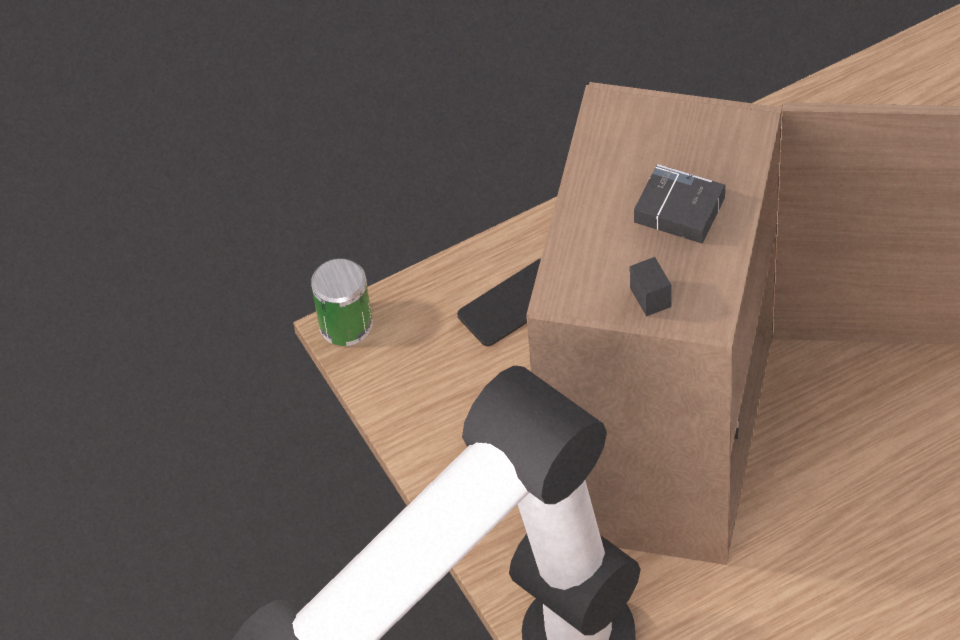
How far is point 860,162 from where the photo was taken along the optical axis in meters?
3.586

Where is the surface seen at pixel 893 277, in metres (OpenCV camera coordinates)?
(0.542, -0.056, 3.774)

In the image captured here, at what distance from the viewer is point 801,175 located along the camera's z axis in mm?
3616

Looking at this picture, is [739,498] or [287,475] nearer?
[739,498]

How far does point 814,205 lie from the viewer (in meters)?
3.663

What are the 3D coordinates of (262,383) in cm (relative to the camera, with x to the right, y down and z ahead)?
(-37.2, 10.9, 492.3)

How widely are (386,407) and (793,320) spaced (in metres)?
0.560

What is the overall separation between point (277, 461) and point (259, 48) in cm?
92.0

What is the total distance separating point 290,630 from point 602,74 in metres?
2.267

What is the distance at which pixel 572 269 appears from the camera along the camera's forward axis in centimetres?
339.4

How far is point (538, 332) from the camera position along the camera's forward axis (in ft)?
11.074

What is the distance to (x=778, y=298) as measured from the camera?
3.832 m

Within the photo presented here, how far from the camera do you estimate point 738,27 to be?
17.476 feet

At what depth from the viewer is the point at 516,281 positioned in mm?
3984

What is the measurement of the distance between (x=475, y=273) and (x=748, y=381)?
0.420 m

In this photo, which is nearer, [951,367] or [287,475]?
[951,367]
